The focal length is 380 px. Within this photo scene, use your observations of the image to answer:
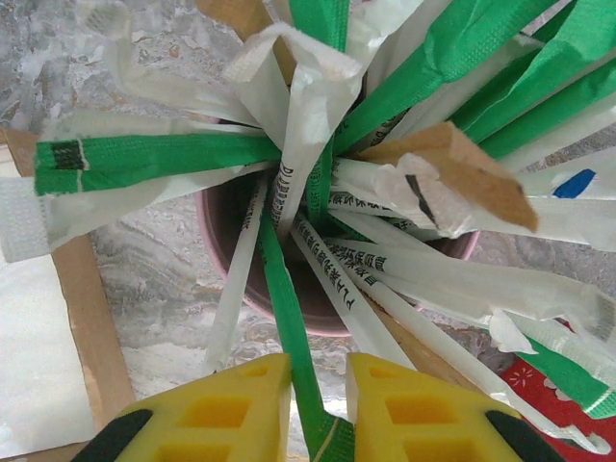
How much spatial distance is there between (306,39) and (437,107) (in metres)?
0.053

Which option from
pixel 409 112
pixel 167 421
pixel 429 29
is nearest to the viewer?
pixel 167 421

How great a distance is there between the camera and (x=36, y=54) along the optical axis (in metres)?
0.257

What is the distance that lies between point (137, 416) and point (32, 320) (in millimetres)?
249

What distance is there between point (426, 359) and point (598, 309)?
0.044 m

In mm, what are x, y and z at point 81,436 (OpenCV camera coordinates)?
(-163, 145, 263)

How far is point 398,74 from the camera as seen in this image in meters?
0.096

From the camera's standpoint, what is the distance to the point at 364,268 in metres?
0.146

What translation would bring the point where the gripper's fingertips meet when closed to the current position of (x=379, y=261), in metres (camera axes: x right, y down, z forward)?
(0.024, -0.024, 0.049)

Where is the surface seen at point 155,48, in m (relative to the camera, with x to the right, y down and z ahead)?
(-0.111, -0.130, 0.265)

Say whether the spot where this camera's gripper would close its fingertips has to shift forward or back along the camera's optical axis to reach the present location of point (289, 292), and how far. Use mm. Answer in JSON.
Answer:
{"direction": "forward", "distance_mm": 25}

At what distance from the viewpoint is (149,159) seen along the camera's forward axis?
83 mm

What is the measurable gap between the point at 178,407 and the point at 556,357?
9.4cm

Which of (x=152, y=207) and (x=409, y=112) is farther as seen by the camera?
(x=152, y=207)

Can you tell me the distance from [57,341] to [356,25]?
11.05 inches

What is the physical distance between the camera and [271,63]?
79 millimetres

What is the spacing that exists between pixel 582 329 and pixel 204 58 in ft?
0.898

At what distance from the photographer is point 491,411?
62 millimetres

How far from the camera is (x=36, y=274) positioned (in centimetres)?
24.8

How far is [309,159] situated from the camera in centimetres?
10.4

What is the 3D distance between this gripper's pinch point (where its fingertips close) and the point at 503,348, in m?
0.051

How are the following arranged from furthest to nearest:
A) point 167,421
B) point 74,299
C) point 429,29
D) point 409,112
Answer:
1. point 74,299
2. point 409,112
3. point 429,29
4. point 167,421

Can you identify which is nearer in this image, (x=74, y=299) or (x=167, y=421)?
(x=167, y=421)

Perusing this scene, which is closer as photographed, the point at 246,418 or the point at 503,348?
the point at 246,418

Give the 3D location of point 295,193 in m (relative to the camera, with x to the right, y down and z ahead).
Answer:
(-0.006, -0.012, 0.125)

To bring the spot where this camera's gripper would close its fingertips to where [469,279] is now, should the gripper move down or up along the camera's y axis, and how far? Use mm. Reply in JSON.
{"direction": "up", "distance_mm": 21}

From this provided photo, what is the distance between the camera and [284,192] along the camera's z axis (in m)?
0.125
